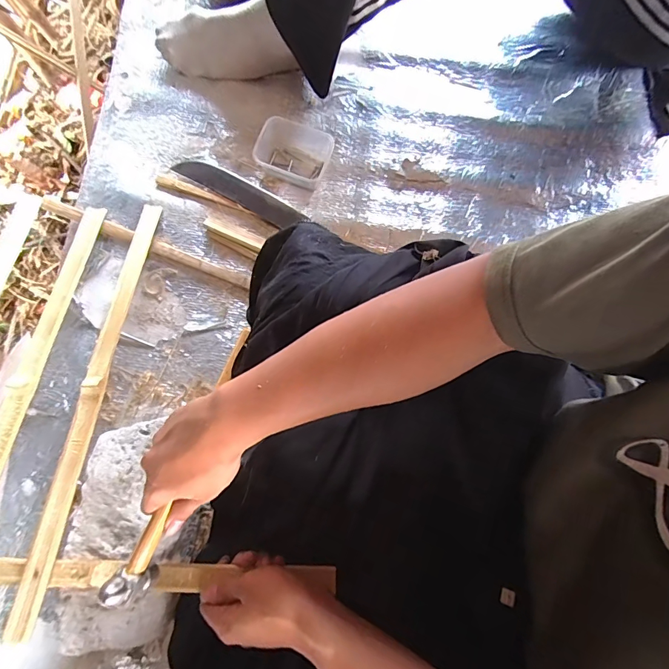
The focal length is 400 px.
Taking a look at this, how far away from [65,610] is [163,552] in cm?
10.4

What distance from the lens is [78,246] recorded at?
0.567 meters

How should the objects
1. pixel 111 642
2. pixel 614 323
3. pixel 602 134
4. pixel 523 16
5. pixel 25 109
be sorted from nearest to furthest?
pixel 614 323
pixel 111 642
pixel 602 134
pixel 523 16
pixel 25 109

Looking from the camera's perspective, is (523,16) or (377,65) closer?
(377,65)

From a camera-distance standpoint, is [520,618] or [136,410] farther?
[136,410]

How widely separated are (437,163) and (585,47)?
323 millimetres

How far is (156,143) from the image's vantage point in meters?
0.627

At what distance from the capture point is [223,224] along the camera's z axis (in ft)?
1.946

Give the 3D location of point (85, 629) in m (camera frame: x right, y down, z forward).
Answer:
(-0.246, 0.290, 0.397)

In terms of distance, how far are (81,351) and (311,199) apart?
0.396 metres

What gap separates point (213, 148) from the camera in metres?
0.628

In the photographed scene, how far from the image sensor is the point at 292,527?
43.5cm

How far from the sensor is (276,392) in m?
0.317

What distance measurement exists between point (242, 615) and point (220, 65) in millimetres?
731

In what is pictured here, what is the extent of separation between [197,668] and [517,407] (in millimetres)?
422

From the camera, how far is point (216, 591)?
390 mm

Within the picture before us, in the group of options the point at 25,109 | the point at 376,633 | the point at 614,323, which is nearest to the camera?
the point at 614,323

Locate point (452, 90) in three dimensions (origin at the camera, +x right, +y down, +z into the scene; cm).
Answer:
(19.4, -40.2, 66.4)

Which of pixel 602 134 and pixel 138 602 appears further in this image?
pixel 602 134

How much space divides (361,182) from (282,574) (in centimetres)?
53.4

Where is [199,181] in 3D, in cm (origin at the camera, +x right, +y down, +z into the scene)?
(-20.2, -22.9, 60.4)

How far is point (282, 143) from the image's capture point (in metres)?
0.616

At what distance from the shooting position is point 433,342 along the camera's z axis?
0.297 m
